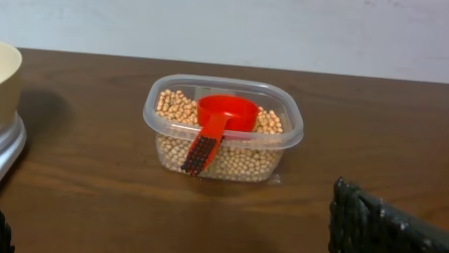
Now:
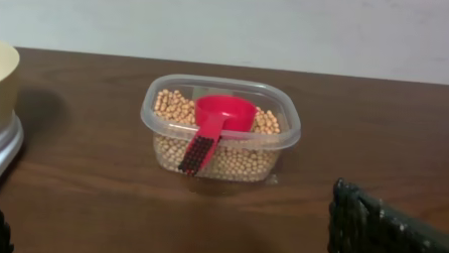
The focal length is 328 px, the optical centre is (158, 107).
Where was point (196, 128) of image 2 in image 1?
[199, 128]
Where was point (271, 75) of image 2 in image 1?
[273, 74]
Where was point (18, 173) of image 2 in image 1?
[21, 174]
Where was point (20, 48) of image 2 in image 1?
[22, 49]
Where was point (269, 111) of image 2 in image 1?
[271, 111]
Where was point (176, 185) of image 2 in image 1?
[179, 186]
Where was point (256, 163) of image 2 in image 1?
[259, 163]
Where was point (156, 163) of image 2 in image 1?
[159, 164]
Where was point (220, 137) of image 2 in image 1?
[223, 137]
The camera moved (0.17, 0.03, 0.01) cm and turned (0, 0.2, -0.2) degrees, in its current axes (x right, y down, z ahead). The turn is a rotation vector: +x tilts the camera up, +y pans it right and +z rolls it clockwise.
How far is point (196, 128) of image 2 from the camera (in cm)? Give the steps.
In image 1: (199, 128)
Lens distortion: small
Corrected for the turn = (199, 128) rotated by (0, -0.2, 0.2) degrees = (198, 128)
Shift in x = 198 - 196 = 2 px, too small to triangulate
Depth ≈ 30.3 cm
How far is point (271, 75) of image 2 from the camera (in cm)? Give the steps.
In image 1: (273, 74)
Lens distortion: small
Corrected for the turn = (273, 74) rotated by (0, -0.2, 0.2) degrees = (272, 74)
Shift in x = 272 - 271 = 1 px, too small to triangulate
Depth ≈ 59.3 cm
